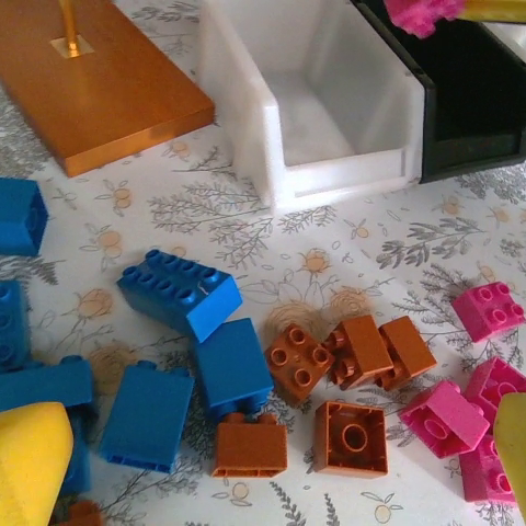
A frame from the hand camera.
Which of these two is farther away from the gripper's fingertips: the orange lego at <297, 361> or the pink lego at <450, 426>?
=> the pink lego
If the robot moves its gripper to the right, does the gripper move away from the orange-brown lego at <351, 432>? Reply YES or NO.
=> NO
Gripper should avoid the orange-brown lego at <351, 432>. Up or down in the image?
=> up
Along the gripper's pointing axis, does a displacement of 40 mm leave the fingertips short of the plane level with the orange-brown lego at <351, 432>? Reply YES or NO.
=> YES
